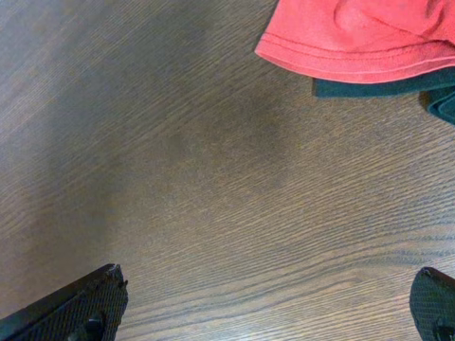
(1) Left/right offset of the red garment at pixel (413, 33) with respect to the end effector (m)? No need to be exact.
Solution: Looks like 0.09 m right.
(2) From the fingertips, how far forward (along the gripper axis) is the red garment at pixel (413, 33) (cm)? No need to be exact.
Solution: Around 14 cm to go.
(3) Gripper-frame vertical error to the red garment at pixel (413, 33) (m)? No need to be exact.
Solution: Move 0.07 m up.
